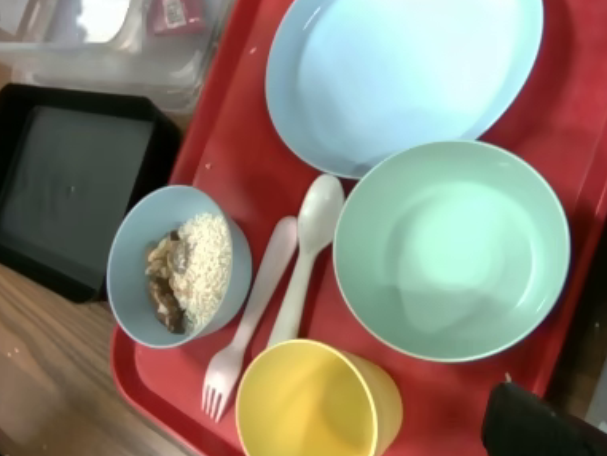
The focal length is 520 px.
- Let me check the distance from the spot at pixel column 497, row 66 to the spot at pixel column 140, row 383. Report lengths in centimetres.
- 34.9 cm
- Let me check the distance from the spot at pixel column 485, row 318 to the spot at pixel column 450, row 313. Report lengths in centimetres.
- 2.0 cm
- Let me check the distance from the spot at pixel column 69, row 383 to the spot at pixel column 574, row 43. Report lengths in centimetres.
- 46.9 cm
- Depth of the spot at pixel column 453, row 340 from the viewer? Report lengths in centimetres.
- 30.5 cm
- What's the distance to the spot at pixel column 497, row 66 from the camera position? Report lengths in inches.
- 13.3 in
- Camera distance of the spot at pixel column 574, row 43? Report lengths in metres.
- 0.323 m
